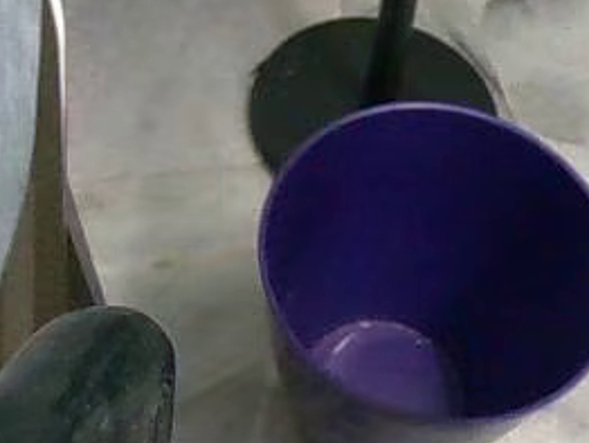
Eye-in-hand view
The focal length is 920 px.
(1) Okay, the surface at (205,293) versus the surface at (205,48): which one's closer to the camera?
Solution: the surface at (205,293)
(2) Let me know how far beyond the surface at (470,354) the surface at (470,30) sits along the viewing direction.
Solution: approx. 0.275 m
(3) What's the z-distance of the surface at (127,401) from the camera?
Solution: approx. 0.086 m
(4) Which one is less deep in the scene, the surface at (104,203) or the surface at (585,41)?
Solution: the surface at (104,203)
(5) How far apart are the surface at (127,401) and the surface at (470,354) in real space, point to point?
Solution: approx. 0.793 m
(6) How far would I have to move to get from the surface at (470,30) to the surface at (585,41) in a straight line?
Solution: approx. 0.150 m
